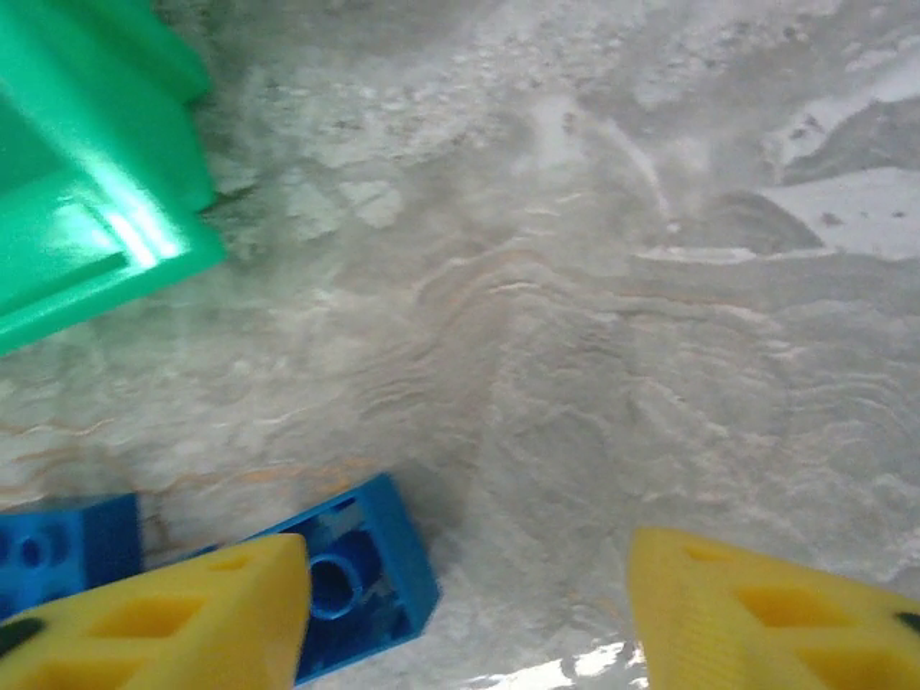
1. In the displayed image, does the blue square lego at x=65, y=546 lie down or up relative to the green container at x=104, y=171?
down
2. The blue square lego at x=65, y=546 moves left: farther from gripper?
yes
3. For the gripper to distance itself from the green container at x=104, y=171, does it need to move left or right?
right
